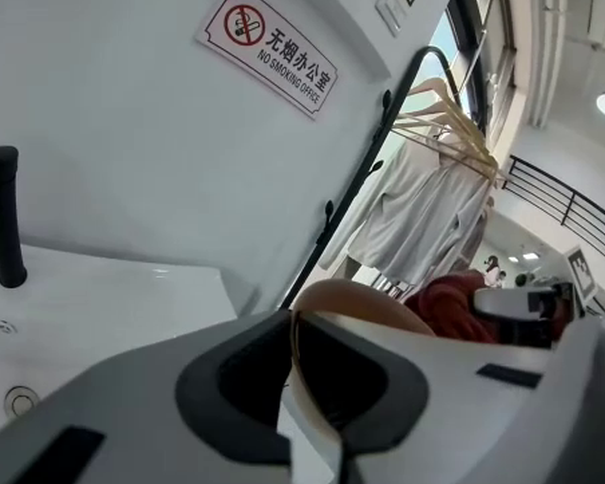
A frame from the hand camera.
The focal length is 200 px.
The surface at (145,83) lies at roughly 6.7 in from the camera.
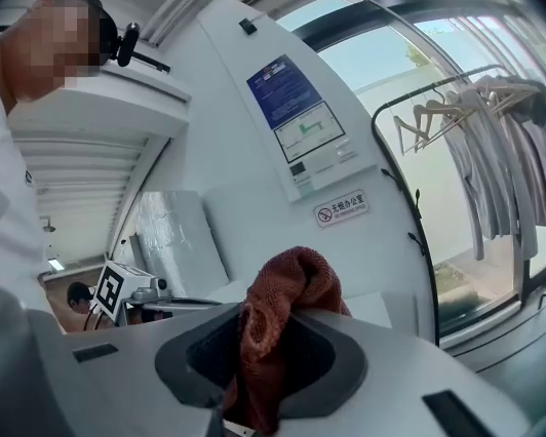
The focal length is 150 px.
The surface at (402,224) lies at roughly 22.0 in from the camera.
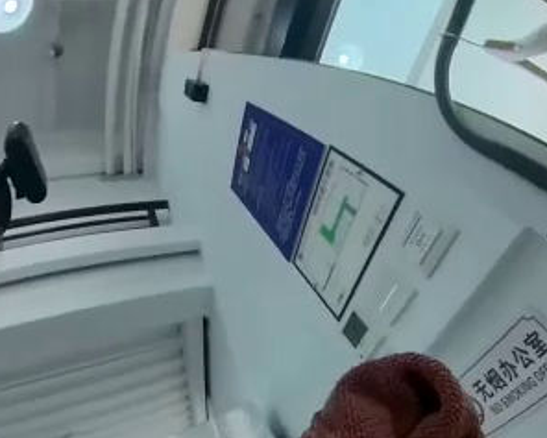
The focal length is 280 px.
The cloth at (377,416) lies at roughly 2.8 in from the camera.
